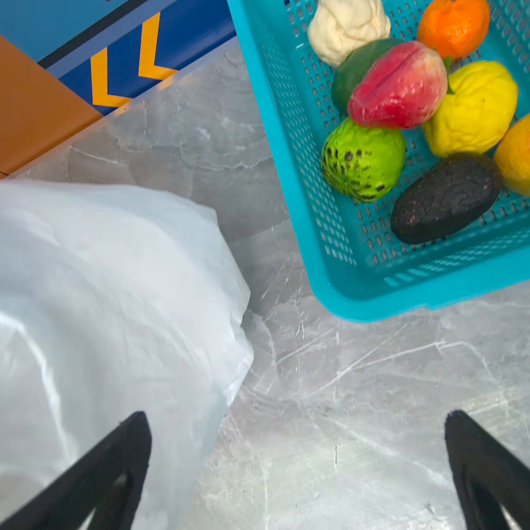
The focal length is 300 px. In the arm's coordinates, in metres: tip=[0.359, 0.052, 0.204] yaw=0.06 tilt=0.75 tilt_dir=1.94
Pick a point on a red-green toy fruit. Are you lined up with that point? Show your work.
Red-green toy fruit: at (396, 98)
Going straight down, the gripper lands at: (357, 370)
Error right in the picture ≈ 0.045 m
Error up in the picture ≈ 0.183 m
Picture right, in the arm's axes = (cos(yaw), sin(yaw)) = (cos(0.06), sin(0.06)) = (0.998, 0.060)
Picture up, in the arm's axes = (-sin(yaw), cos(yaw)) = (-0.060, 0.998)
Move = error right · picture right + error up · picture up = 0.045 · (0.998, 0.060) + 0.183 · (-0.060, 0.998) = (0.034, 0.185) m
Target = tip + move = (0.359, 0.052) + (0.034, 0.185) = (0.393, 0.237) m
Length of the move = √(0.034² + 0.185²) = 0.188 m
Lined up (within 0.02 m)? 0.188 ≥ 0.02, so no
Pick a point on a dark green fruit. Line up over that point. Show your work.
Dark green fruit: at (452, 195)
Going straight down, the gripper lands at: (357, 370)
Error right in the picture ≈ 0.085 m
Error up in the picture ≈ 0.128 m
Picture right, in the arm's axes = (cos(yaw), sin(yaw)) = (cos(0.06), sin(0.06)) = (0.998, 0.060)
Picture up, in the arm's axes = (-sin(yaw), cos(yaw)) = (-0.060, 0.998)
Move = error right · picture right + error up · picture up = 0.085 · (0.998, 0.060) + 0.128 · (-0.060, 0.998) = (0.077, 0.133) m
Target = tip + move = (0.359, 0.052) + (0.077, 0.133) = (0.436, 0.185) m
Length of the move = √(0.077² + 0.133²) = 0.154 m
Lined up before the move (within 0.02 m)? 0.154 ≥ 0.02, so no
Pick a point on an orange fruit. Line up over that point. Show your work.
Orange fruit: at (455, 20)
Going straight down, the gripper lands at: (357, 370)
Error right in the picture ≈ 0.105 m
Error up in the picture ≈ 0.288 m
Picture right, in the arm's axes = (cos(yaw), sin(yaw)) = (cos(0.06), sin(0.06)) = (0.998, 0.060)
Picture up, in the arm's axes = (-sin(yaw), cos(yaw)) = (-0.060, 0.998)
Move = error right · picture right + error up · picture up = 0.105 · (0.998, 0.060) + 0.288 · (-0.060, 0.998) = (0.088, 0.294) m
Target = tip + move = (0.359, 0.052) + (0.088, 0.294) = (0.447, 0.346) m
Length of the move = √(0.088² + 0.294²) = 0.307 m
Lined up before the move (within 0.02 m)? 0.307 ≥ 0.02, so no
